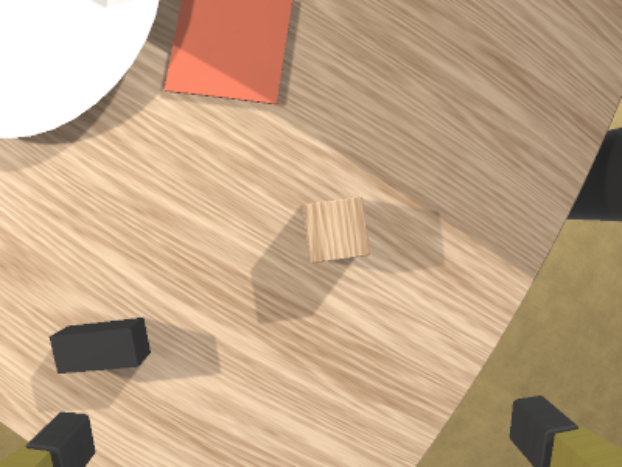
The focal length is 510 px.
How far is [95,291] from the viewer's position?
0.36m

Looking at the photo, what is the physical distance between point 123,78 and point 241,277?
0.17 meters

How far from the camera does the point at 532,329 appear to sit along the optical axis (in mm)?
1273

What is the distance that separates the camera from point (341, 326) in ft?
1.22

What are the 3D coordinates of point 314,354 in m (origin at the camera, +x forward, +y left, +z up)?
(0.371, -0.003, -0.089)

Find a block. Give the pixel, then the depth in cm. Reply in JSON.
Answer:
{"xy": [100, 346], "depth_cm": 32.5}

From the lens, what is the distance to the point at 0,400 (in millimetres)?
357

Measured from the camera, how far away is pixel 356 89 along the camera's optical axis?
1.192 ft

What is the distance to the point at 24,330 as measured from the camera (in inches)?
14.00

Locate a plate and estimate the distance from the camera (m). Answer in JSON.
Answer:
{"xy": [41, 10], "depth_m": 0.340}

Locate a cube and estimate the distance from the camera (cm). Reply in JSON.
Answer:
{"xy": [335, 229], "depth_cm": 32.9}

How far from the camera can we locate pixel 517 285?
37.9 cm

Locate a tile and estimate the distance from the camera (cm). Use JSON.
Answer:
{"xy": [229, 45], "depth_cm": 35.1}

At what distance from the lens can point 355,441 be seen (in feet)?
1.24

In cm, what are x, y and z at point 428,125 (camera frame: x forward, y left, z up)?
(36.8, -8.7, 8.0)
